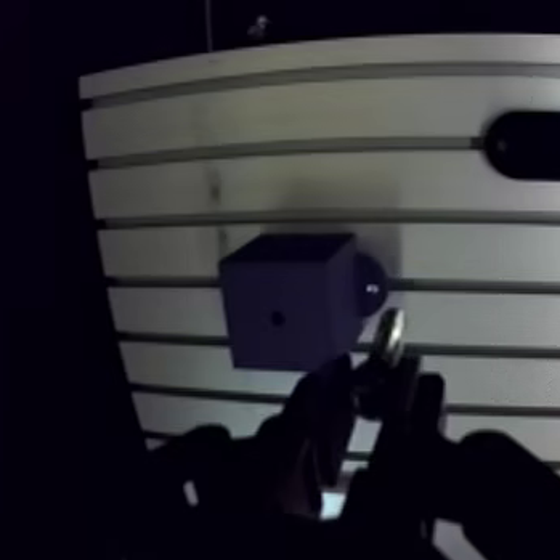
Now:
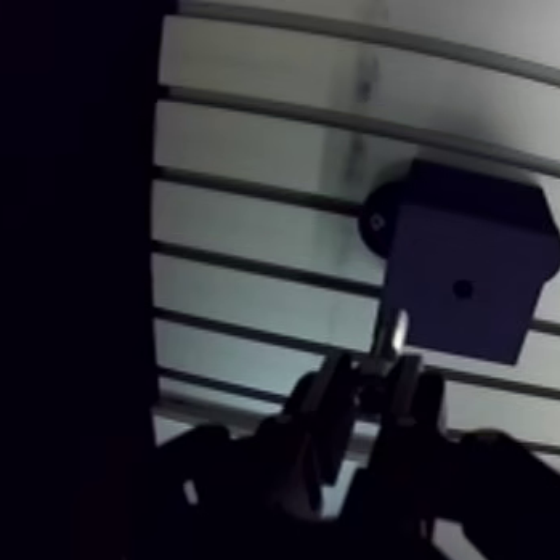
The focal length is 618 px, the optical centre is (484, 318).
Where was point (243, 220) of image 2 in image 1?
[169, 306]
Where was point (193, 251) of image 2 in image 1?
[146, 336]
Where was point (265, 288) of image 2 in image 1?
[195, 355]
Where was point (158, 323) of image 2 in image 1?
[135, 395]
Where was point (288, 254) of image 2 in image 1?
[202, 326]
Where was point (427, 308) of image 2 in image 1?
[256, 339]
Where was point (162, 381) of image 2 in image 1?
[149, 443]
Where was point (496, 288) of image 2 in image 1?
[300, 313]
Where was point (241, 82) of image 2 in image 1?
[143, 207]
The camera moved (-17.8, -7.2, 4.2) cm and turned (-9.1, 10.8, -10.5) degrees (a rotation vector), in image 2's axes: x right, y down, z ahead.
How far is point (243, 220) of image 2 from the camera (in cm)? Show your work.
In image 1: (169, 306)
Lens distortion: too large to triangulate
Estimated depth ≈ 34.3 cm
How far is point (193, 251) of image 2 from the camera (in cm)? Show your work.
In image 1: (146, 336)
Lens distortion: too large to triangulate
Estimated depth ≈ 35.8 cm
